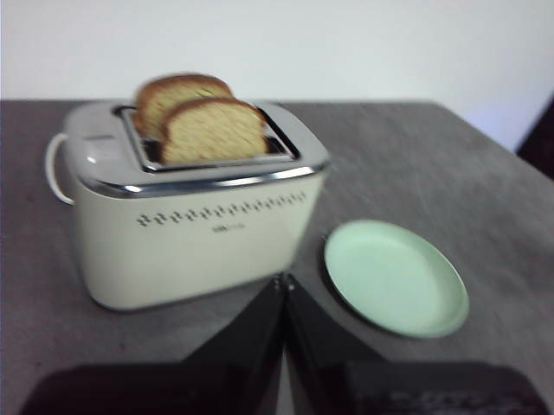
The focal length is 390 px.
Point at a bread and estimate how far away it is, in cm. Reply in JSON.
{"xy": [162, 94], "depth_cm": 37.5}
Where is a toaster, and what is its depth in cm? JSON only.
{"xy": [166, 233], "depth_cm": 35.5}
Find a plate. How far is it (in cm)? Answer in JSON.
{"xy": [389, 274], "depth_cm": 54.8}
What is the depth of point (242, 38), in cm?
80.8
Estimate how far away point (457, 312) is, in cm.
50.1
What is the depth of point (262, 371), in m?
0.088
